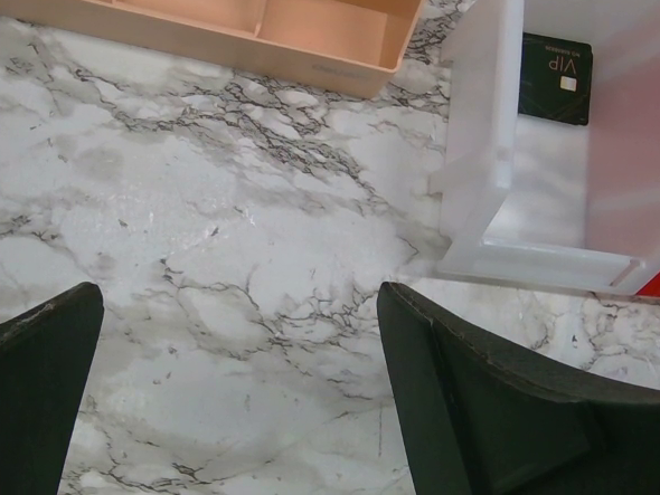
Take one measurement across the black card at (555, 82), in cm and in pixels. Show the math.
True span ≈ 5.6 cm
Edge pixels: (553, 119), (558, 39)
Span in pixels = √((558 − 553)² + (119 − 39)²) = 80 px
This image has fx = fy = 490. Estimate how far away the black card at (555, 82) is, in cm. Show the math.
Depth = focal length × true span ÷ span in pixels = 490 × 5.6 ÷ 80 = 34.3 cm
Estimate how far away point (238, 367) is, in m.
0.289
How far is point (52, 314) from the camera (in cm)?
11.3
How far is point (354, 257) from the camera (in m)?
0.302
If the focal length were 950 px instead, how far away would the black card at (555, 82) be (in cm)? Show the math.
Depth = focal length × true span ÷ span in pixels = 950 × 5.6 ÷ 80 = 66.5 cm
